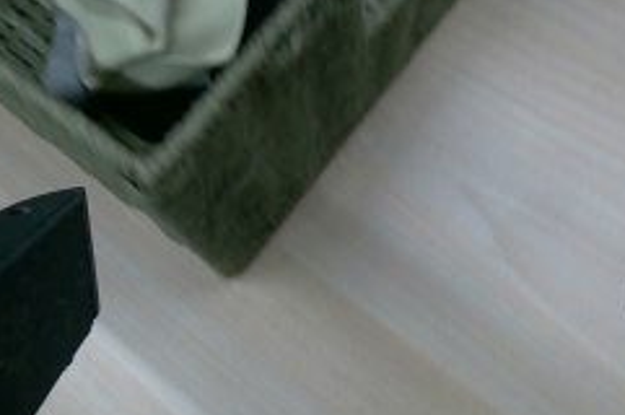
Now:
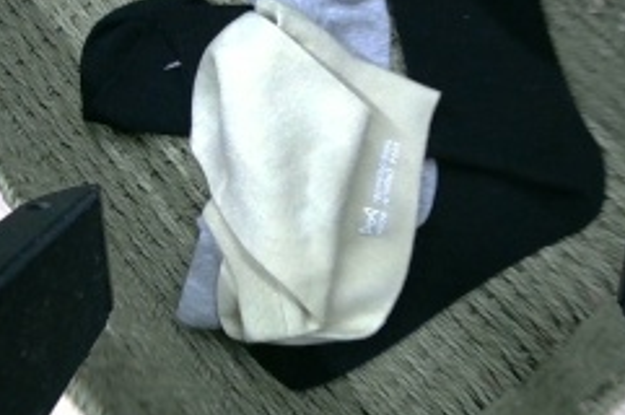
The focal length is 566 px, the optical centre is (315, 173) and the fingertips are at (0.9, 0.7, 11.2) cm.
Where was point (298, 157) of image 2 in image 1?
out of view
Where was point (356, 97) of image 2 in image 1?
out of view
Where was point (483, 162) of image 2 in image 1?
out of view
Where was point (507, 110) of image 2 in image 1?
out of view
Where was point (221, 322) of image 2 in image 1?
[82, 81]
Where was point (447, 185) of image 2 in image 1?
out of view
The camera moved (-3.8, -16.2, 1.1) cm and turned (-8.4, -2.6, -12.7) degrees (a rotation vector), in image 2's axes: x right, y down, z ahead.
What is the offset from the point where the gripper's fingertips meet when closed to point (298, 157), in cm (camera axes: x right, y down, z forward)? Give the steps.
Same point in image 1: out of view, so can't triangulate
Depth ≈ 23.0 cm
Right of the camera = (x − centre x) × depth ÷ focal length = (298 − 315) × 23.0 ÷ 566 = -0.7 cm
Down from the camera = (y − centre y) × depth ÷ focal length = (157 − 173) × 23.0 ÷ 566 = -0.7 cm
Offset = (right, down, depth) − fingertips = (-0.7, -0.7, 23.0) − (0.9, 0.7, 11.2) = (-1.6, -1.4, 11.8) cm
Between the fingers? no
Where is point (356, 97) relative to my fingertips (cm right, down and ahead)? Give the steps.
Same point in image 1: out of view, so can't triangulate
Depth ≈ 23.3 cm
Right of the camera = (x − centre x) × depth ÷ focal length = (356 − 315) × 23.3 ÷ 566 = 1.7 cm
Down from the camera = (y − centre y) × depth ÷ focal length = (97 − 173) × 23.3 ÷ 566 = -3.1 cm
Offset = (right, down, depth) − fingertips = (1.7, -3.1, 23.3) − (0.9, 0.7, 11.2) = (0.8, -3.8, 12.1) cm
Between the fingers? no
